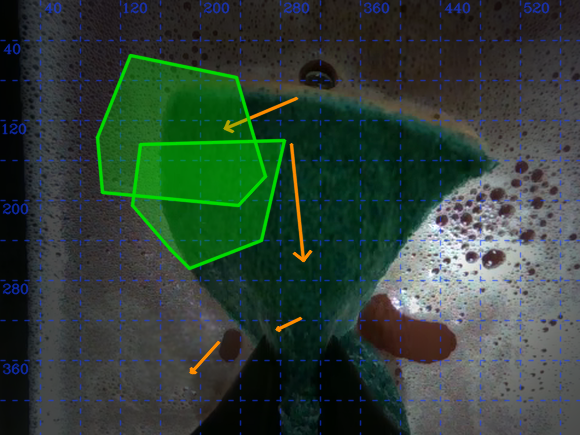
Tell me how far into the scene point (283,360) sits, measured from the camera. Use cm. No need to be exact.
Approximately 8 cm

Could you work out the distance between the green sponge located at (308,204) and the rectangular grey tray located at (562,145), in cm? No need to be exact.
Approximately 6 cm

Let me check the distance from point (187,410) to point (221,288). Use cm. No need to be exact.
Approximately 5 cm

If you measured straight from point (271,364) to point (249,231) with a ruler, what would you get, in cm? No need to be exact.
Approximately 3 cm

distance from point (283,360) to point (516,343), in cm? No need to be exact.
Approximately 7 cm

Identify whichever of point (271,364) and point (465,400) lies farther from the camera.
Point (465,400)

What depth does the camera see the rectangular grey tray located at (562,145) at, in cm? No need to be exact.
Approximately 9 cm

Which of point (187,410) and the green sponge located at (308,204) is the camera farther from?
Point (187,410)

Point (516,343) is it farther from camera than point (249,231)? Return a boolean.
True

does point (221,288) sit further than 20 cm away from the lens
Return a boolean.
False

